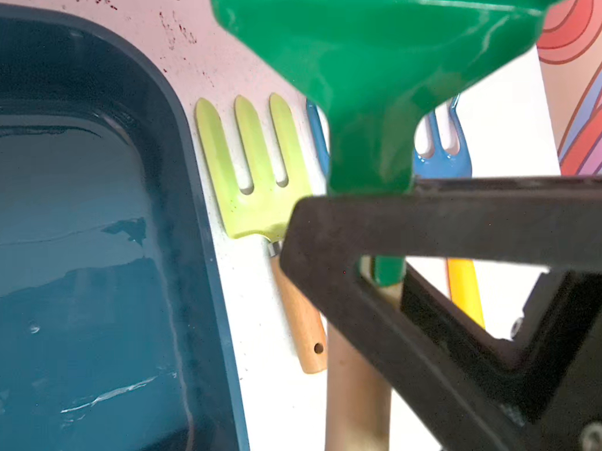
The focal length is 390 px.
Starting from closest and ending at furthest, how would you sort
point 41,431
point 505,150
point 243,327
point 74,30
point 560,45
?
1. point 74,30
2. point 41,431
3. point 243,327
4. point 505,150
5. point 560,45

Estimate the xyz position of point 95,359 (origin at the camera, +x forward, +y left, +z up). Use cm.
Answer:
(21.8, 11.3, -7.0)

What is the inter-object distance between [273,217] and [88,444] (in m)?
0.165

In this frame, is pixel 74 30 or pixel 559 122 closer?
pixel 74 30

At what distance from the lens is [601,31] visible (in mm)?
448

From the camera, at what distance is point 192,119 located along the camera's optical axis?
0.865 ft

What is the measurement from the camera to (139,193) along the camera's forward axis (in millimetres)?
239

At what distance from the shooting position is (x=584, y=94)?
47.5cm

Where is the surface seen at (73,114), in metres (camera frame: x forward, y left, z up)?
(0.228, 0.124, 0.056)

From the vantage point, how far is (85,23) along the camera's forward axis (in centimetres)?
18.0

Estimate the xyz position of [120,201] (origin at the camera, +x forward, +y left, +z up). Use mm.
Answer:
(234, 103, 12)

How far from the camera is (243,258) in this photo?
0.267m

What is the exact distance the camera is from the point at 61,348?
0.698 ft

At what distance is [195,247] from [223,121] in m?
0.104

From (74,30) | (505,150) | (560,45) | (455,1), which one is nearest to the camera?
(455,1)

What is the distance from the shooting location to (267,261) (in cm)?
27.4

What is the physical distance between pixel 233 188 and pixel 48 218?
4.07 inches

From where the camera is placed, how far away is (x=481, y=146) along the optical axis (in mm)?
395

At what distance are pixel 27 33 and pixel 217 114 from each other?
10.9 centimetres

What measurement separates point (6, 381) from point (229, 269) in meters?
0.127

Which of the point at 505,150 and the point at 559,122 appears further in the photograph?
the point at 559,122

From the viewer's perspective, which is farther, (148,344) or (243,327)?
(243,327)

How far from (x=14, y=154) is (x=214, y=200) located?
0.345ft
